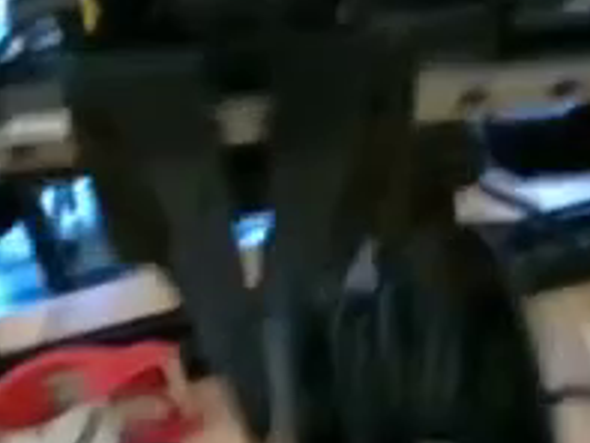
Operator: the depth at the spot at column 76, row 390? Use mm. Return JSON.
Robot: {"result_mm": 594}
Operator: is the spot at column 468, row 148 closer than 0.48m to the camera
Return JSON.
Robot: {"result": true}
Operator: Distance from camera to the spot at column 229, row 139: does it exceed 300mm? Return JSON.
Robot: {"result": false}
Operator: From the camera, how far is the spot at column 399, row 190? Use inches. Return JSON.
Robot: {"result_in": 8.5}
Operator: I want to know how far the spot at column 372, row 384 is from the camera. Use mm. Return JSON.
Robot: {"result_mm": 136}
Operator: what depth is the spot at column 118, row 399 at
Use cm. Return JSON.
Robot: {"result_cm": 58.2}
